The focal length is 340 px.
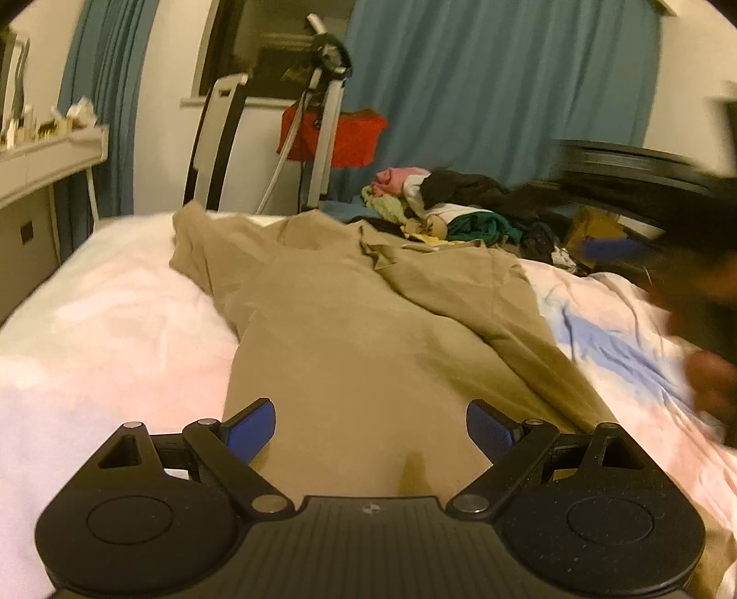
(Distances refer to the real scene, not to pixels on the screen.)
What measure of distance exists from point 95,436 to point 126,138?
1634 mm

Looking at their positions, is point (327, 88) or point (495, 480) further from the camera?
point (327, 88)

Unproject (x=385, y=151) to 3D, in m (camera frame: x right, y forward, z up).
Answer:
(0.050, 1.353, 0.737)

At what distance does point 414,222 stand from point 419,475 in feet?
3.553

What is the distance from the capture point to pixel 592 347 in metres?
0.427

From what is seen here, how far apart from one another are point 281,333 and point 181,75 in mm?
1597

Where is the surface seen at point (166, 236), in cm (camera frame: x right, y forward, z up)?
(-26.5, 36.7, 10.9)

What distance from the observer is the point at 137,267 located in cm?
30.8

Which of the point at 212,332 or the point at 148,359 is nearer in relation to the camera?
the point at 148,359

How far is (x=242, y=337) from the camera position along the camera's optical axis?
0.881 ft

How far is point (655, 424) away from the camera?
31.5 centimetres

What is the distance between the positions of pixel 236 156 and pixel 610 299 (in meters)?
1.499

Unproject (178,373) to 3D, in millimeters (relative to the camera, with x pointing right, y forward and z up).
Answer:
(-146, 225, -38)

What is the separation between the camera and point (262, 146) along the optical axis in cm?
131.4

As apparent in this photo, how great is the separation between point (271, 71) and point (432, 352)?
159.1 cm

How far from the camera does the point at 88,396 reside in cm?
17.4

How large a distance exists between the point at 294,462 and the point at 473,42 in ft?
5.469

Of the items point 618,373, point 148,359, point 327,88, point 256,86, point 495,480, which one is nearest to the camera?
point 495,480

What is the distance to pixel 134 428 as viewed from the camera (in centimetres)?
7.9

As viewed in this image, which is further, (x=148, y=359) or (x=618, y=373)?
(x=618, y=373)

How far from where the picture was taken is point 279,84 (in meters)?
1.255

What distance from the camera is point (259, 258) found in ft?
1.117

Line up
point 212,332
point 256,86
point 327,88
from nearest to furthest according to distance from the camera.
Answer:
point 212,332 → point 327,88 → point 256,86
